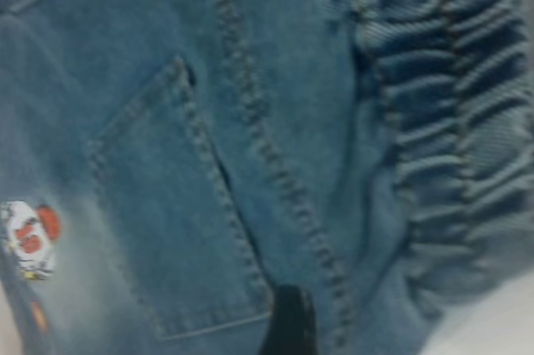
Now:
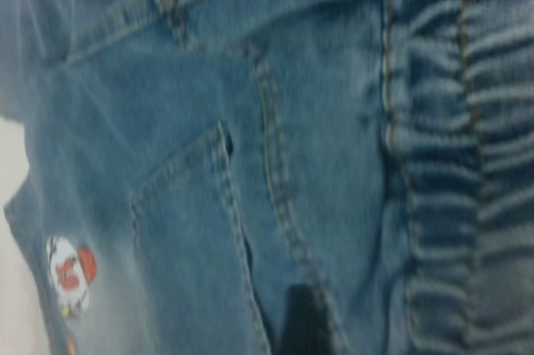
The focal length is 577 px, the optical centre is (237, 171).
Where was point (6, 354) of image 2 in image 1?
out of view
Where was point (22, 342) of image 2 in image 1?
out of view
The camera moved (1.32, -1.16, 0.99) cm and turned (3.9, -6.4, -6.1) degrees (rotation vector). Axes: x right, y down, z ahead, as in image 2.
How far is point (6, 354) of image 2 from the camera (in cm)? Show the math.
Match in image 1: out of view, so can't triangulate
Estimated depth ≈ 75.4 cm
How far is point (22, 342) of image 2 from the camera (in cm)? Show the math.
Match in image 1: out of view, so can't triangulate
Estimated depth ≈ 66.6 cm
